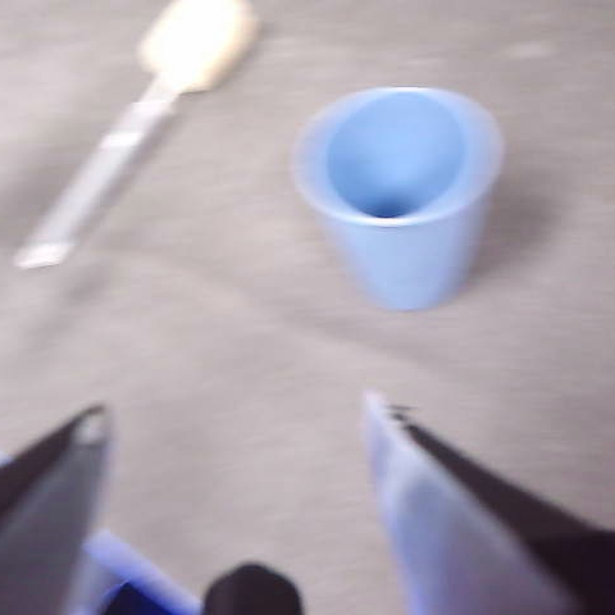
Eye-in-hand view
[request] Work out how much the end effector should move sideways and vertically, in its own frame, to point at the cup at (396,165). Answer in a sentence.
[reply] Go 85 millimetres right and 29 millimetres up.
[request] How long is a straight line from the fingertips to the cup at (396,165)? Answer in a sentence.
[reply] The cup at (396,165) is 230 millimetres away.
